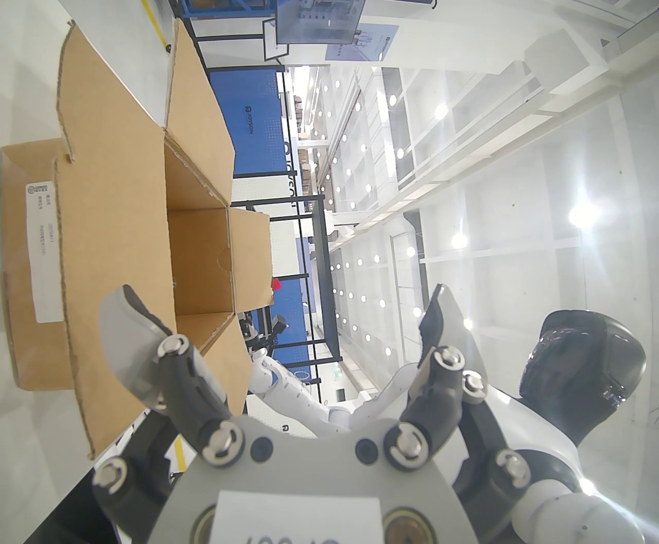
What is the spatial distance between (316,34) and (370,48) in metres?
0.884

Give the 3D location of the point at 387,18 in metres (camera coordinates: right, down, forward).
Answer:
(0.748, -2.645, 2.343)

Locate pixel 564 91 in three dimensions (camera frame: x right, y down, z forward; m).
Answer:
(3.278, -2.432, 2.872)

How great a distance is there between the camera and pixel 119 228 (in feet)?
0.494

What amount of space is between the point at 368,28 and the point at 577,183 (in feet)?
11.065

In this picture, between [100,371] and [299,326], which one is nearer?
[100,371]

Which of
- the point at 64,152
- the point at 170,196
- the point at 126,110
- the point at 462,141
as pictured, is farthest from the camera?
the point at 462,141

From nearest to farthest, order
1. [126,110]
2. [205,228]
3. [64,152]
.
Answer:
1. [64,152]
2. [126,110]
3. [205,228]

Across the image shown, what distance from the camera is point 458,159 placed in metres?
3.956

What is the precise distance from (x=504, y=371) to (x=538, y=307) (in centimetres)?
119.0

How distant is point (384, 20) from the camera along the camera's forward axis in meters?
2.368

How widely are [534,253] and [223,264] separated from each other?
4.648 metres

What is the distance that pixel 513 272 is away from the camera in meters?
3.813

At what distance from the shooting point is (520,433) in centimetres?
34.6

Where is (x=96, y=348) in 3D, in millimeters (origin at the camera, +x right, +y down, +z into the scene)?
(-115, 38, 123)

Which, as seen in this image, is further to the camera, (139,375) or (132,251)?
(132,251)

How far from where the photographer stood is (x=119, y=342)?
81 mm

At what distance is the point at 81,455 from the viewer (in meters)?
0.275

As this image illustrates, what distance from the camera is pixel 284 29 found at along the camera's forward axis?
2.107 metres

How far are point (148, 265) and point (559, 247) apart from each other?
4776 millimetres

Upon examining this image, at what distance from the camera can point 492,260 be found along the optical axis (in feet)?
13.290

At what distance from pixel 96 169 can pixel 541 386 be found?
721 millimetres
